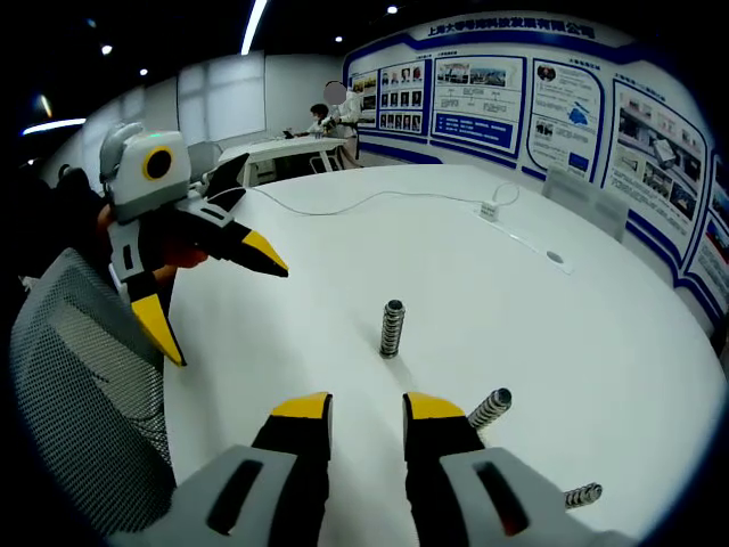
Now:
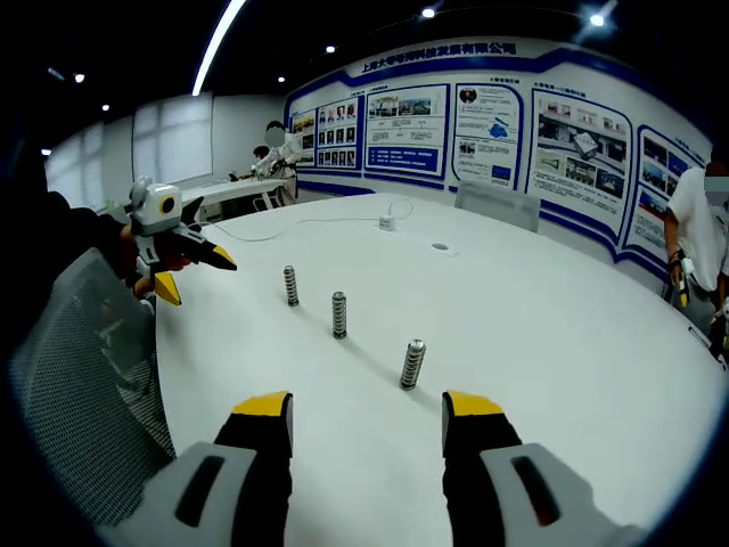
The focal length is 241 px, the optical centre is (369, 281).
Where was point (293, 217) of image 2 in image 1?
[365, 185]
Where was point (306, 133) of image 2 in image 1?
[368, 94]
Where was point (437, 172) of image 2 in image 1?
[511, 149]
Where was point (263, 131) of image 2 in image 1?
[322, 88]
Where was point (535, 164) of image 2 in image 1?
[614, 161]
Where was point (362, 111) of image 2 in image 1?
[430, 75]
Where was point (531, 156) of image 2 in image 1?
[610, 151]
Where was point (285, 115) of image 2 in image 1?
[344, 75]
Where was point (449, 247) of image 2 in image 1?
[564, 261]
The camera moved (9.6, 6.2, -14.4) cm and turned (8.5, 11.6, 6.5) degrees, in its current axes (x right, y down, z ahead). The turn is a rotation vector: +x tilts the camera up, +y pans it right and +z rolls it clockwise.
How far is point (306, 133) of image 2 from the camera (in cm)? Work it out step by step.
In image 1: (368, 94)
Lens distortion: too large to triangulate
Estimated depth ≈ 355.1 cm
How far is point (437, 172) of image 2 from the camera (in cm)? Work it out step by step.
In image 1: (511, 149)
Lens distortion: too large to triangulate
Estimated depth ≈ 225.5 cm
